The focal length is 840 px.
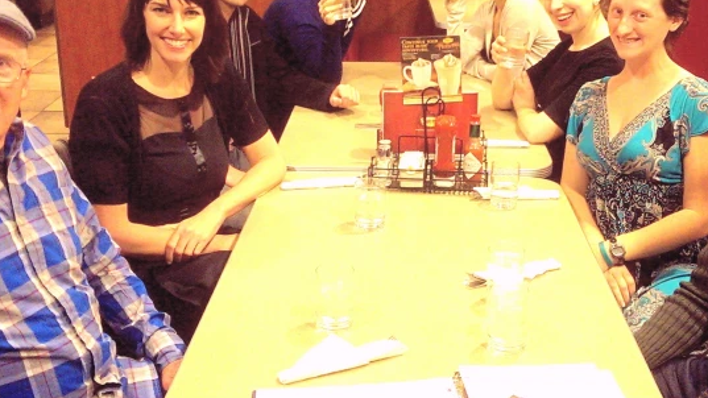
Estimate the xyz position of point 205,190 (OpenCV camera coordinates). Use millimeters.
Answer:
(-404, -24, 2300)

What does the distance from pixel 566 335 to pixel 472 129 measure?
0.82 metres

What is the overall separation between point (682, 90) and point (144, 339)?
1391 millimetres

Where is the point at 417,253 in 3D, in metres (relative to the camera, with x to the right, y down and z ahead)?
(0.14, 0.12, 1.78)

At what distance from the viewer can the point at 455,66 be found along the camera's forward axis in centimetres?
242

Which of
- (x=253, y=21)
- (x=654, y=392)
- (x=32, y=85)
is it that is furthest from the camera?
(x=32, y=85)

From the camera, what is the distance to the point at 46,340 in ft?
4.89

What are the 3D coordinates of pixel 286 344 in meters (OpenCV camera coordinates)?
(-0.11, 0.25, 1.43)

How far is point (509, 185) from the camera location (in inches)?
82.9

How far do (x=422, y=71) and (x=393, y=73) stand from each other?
3.60 feet

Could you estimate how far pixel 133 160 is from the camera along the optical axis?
212 cm

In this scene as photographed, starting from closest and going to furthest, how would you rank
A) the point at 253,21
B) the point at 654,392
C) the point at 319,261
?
the point at 654,392 → the point at 319,261 → the point at 253,21

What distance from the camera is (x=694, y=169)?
78.3 inches

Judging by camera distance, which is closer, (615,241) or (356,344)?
(356,344)

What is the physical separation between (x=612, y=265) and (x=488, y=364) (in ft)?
2.77

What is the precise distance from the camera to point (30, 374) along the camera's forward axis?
147 cm

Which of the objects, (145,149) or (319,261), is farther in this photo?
(145,149)

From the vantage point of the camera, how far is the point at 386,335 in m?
1.46

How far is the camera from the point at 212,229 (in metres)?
2.17

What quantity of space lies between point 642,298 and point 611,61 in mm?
849

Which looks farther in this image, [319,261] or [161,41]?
[161,41]

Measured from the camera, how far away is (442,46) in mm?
2479

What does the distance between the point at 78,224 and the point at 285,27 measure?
5.05ft
